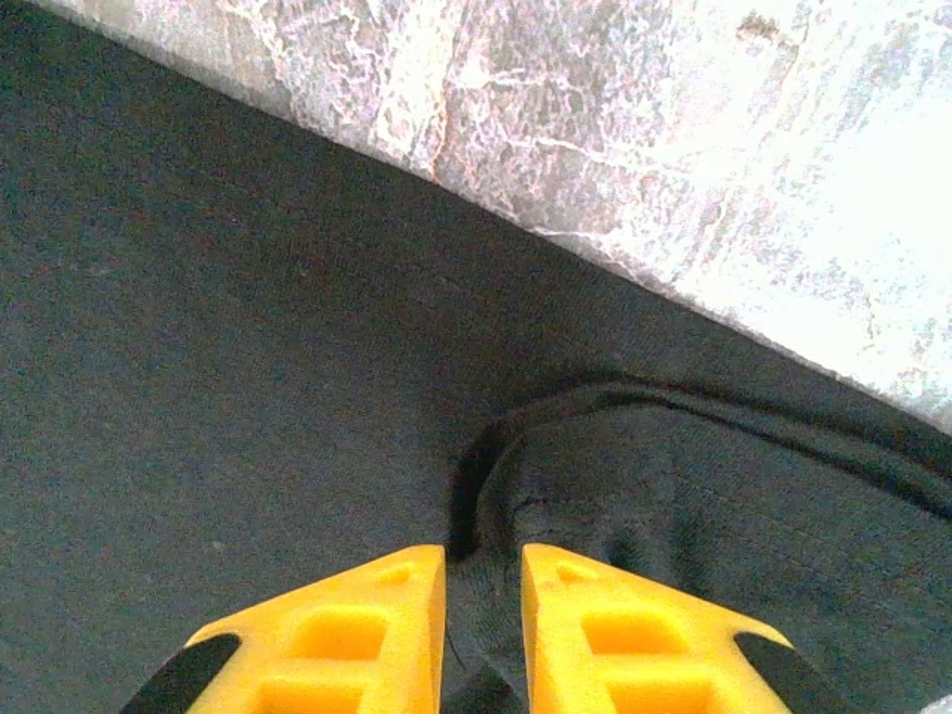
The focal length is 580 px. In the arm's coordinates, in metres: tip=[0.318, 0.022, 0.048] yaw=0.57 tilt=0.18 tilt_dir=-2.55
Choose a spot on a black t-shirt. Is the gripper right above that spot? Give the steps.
Black t-shirt: pixel (610, 476)
Where the gripper would land: (509, 462)
Error right in the image ≈ 0.021 m
Error up in the image ≈ -0.001 m
Image right, in the arm's axes = (cos(yaw), sin(yaw)) = (cos(0.57), sin(0.57)) = (0.842, 0.540)
Image up, in the arm's axes = (-sin(yaw), cos(yaw)) = (-0.540, 0.842)
Move = error right × image right + error up × image up = 0.021 × (0.842, 0.540) + (-0.001) × (-0.540, 0.842) = (0.018, 0.010) m
New position = tip + move = (0.318, 0.022) + (0.018, 0.010) = (0.336, 0.032) m
Length of the move = √(0.018² + 0.010²) = 0.021 m
Lined up (within 0.02 m)? 0.021 ≥ 0.02, so no
